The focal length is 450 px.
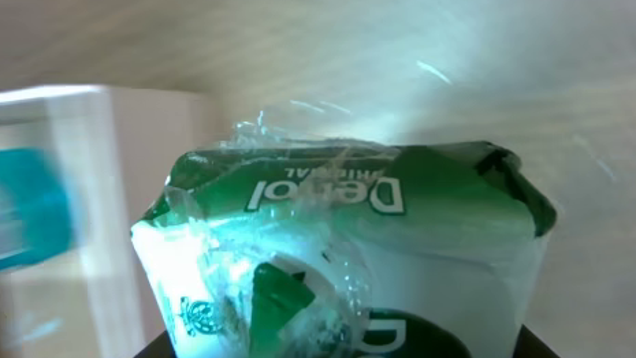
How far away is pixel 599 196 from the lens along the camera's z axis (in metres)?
0.23

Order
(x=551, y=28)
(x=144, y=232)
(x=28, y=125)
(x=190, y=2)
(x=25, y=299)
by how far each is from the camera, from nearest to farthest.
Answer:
(x=144, y=232) < (x=551, y=28) < (x=190, y=2) < (x=28, y=125) < (x=25, y=299)

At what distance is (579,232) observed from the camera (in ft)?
0.77

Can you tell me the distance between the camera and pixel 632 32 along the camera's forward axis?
0.704ft

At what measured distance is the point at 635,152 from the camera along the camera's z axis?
223mm

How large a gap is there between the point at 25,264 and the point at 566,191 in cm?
32.2

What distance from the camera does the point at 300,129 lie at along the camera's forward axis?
0.27m

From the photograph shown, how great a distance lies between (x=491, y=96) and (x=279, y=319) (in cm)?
21.3

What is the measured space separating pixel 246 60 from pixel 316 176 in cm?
22.2

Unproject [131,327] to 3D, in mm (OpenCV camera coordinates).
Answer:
(-128, 102, 319)

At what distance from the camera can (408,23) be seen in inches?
9.57

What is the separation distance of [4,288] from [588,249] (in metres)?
0.40

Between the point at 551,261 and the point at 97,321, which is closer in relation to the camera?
the point at 551,261

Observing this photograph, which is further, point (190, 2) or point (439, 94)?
point (190, 2)

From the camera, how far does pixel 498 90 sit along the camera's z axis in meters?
0.24

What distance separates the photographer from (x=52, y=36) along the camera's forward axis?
0.996ft

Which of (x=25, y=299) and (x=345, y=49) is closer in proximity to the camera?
(x=345, y=49)

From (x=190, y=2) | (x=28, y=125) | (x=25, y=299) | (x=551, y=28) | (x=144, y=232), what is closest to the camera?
(x=144, y=232)

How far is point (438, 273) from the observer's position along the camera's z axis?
58mm

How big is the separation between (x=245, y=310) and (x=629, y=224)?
0.800ft

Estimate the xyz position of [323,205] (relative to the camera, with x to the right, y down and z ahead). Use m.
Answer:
(0.001, 0.004, 0.060)

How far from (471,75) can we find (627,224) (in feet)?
0.38

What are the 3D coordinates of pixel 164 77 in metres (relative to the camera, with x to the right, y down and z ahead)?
(-0.097, -0.065, 0.287)
